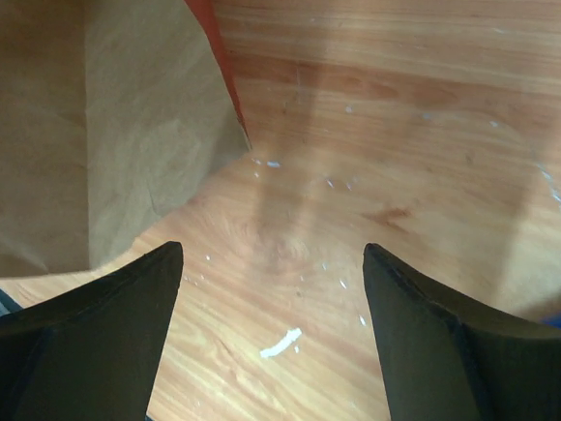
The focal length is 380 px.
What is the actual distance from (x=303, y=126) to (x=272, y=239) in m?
0.069

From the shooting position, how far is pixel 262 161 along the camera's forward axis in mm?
227

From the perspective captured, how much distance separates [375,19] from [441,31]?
3.4cm

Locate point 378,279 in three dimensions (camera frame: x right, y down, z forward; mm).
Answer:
(33, 23, 126)

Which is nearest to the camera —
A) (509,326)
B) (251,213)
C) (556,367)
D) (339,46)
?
(556,367)

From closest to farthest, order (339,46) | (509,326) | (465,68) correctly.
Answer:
(509,326), (465,68), (339,46)

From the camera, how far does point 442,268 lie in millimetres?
178

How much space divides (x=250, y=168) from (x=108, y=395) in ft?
0.523

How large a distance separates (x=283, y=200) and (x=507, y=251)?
116 mm

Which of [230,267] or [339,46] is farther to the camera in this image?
[230,267]

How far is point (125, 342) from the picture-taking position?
0.099 meters

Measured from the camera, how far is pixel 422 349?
87 mm

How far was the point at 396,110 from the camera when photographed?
186 mm

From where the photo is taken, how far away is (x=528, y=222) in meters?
0.159

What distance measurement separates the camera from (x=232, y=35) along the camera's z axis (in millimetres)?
235

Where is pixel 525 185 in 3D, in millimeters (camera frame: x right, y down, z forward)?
(106, -11, 159)

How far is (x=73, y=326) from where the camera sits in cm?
7.5

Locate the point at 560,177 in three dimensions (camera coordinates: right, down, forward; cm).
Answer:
(11.7, -1.4, 15.3)

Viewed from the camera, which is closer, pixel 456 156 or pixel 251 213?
pixel 456 156

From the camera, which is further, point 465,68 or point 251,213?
point 251,213

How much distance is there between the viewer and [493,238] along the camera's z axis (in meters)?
0.166

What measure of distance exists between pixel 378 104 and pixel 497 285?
0.336 feet

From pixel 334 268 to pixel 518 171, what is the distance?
3.94 inches
